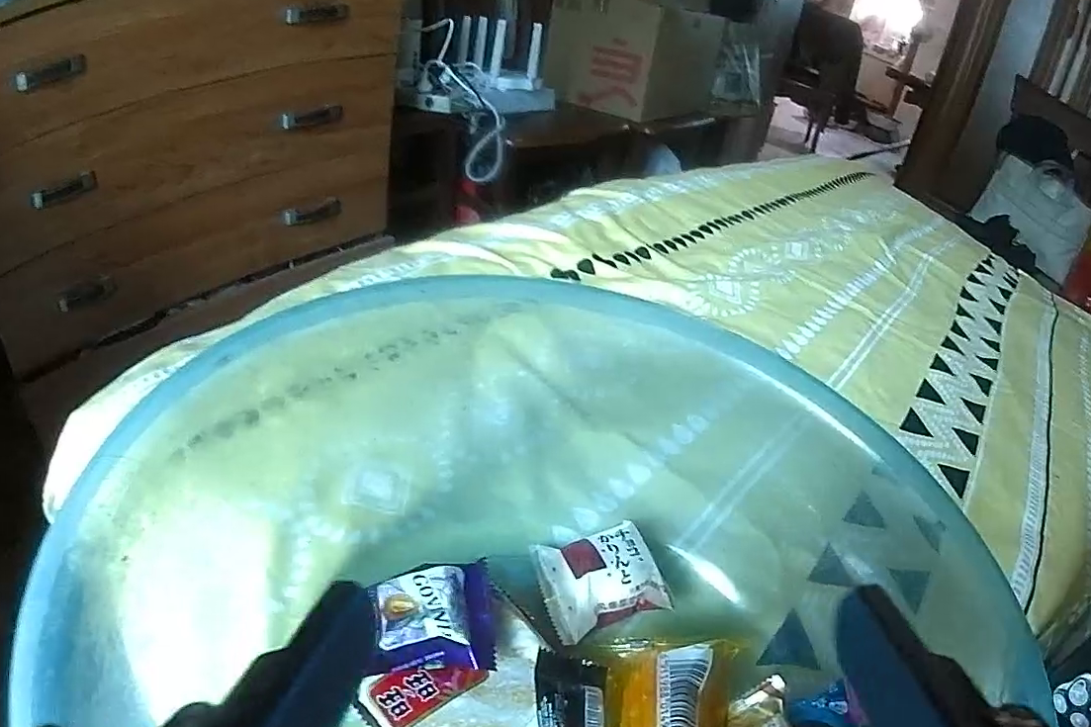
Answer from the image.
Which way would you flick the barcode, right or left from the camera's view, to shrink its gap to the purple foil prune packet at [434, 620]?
left

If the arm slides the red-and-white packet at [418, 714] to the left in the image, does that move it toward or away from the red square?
away from

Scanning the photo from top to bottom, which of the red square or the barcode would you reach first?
the red square

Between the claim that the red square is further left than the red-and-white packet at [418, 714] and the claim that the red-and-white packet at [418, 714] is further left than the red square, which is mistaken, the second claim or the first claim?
the first claim

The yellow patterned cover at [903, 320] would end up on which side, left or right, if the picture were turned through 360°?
right

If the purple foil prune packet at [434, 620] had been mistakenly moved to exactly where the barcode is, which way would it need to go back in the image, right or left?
left

